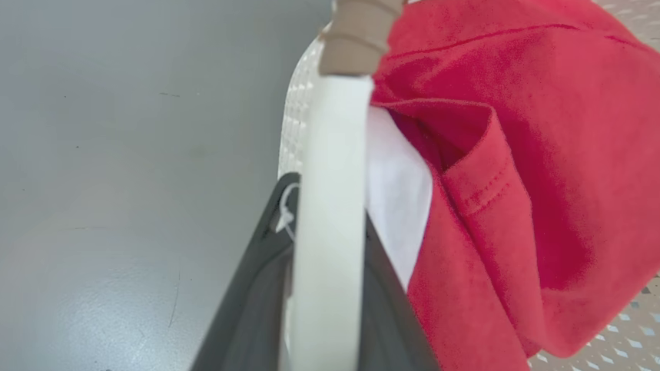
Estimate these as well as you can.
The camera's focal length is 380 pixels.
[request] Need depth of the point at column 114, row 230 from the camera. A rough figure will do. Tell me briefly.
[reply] Around 21 cm.
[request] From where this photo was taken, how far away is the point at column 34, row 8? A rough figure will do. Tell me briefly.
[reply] It's about 20 cm away.
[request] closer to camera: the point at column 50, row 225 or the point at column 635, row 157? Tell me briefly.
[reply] The point at column 635, row 157 is closer.
